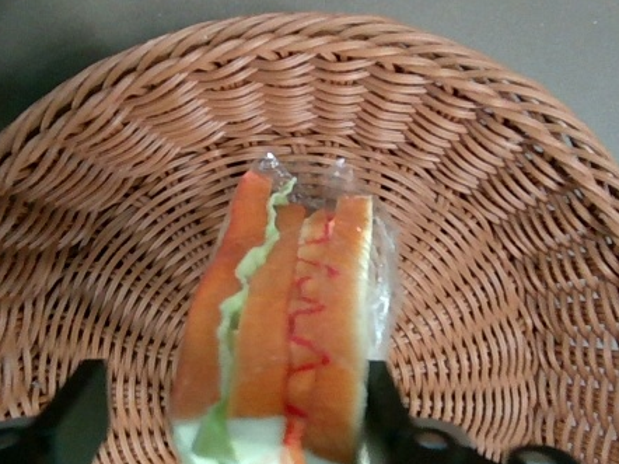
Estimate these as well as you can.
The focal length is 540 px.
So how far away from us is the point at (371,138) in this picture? It's roughly 22.2 centimeters from the lens.
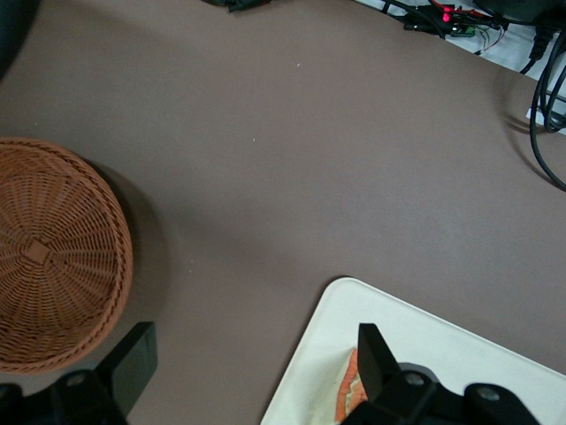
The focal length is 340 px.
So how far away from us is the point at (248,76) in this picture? It's roughly 45.1 centimeters from the lens.
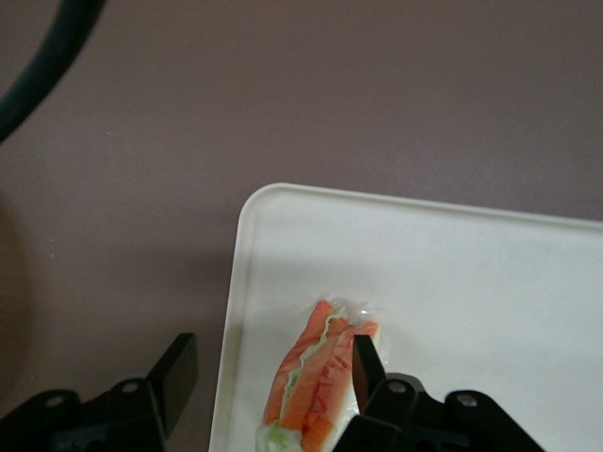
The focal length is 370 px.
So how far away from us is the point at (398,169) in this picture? It's roughly 28.4 centimeters from the lens.
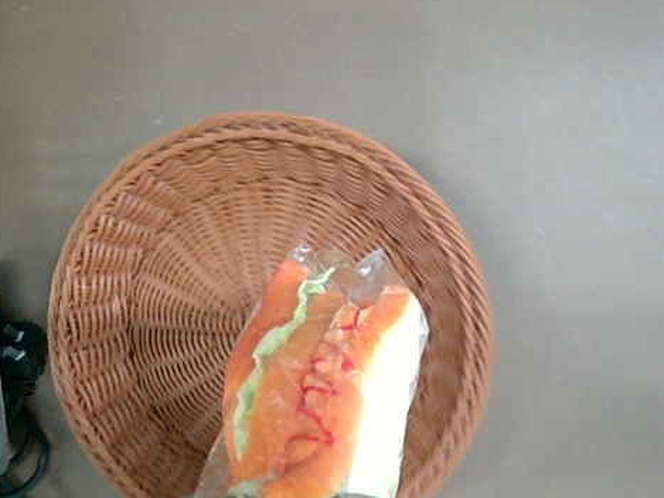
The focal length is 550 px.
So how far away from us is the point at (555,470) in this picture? It's roughly 39.0 centimeters from the lens.
